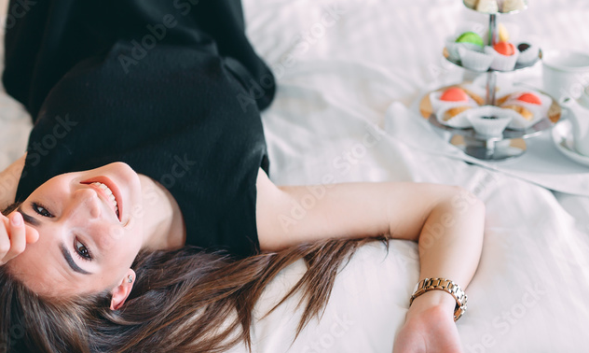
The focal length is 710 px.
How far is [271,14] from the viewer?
1.68 meters

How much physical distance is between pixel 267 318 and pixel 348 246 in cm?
18

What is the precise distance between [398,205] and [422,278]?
0.46 ft

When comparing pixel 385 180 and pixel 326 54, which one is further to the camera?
pixel 326 54

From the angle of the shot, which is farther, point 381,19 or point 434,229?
point 381,19

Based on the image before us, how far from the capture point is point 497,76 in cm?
150

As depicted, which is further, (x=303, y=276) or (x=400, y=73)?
(x=400, y=73)

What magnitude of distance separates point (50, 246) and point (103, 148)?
0.30 meters

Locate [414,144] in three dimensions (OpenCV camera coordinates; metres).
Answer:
(0.22, -0.06, 1.36)

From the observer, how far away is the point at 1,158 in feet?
4.17

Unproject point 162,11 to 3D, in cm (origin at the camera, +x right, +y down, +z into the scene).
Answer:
(-28, -35, 147)

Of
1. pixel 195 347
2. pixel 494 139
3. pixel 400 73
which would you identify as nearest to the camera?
pixel 195 347

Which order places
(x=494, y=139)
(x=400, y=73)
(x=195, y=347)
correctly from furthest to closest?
(x=400, y=73), (x=494, y=139), (x=195, y=347)

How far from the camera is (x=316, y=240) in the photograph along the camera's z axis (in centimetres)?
115

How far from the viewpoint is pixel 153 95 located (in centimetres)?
126

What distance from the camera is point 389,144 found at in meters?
1.34

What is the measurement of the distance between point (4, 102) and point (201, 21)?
18.0 inches

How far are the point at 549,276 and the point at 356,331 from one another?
0.96 ft

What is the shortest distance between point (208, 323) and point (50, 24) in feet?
2.46

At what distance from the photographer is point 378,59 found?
5.24 ft

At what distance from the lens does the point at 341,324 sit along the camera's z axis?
1.01m

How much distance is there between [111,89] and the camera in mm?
1252

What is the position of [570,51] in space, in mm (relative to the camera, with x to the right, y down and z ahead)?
(548, -248, 1465)
